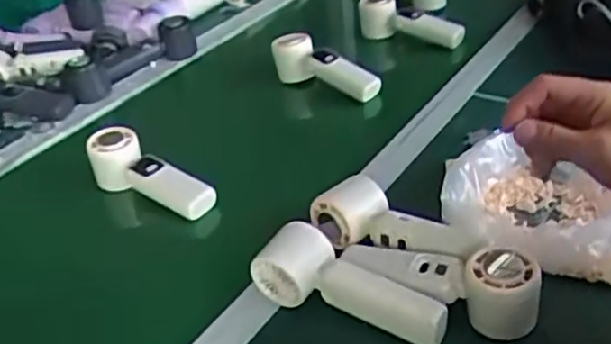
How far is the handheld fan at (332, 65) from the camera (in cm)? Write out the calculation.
Edge pixels: (271, 52), (381, 80)
Actual size ≈ 15.9 cm
Size in pixels = √((381 − 271)² + (80 − 52)²) = 114 px
Focal length ≈ 650 px
Depth = focal length × actual size ÷ size in pixels = 650 × 15.9 ÷ 114 = 90.7 cm
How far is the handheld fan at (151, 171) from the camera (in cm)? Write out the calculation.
Edge pixels: (87, 138), (199, 218)
Actual size ≈ 15.6 cm
Size in pixels = √((199 − 87)² + (218 − 138)²) = 138 px
Depth = focal length × actual size ÷ size in pixels = 650 × 15.6 ÷ 138 = 73.5 cm
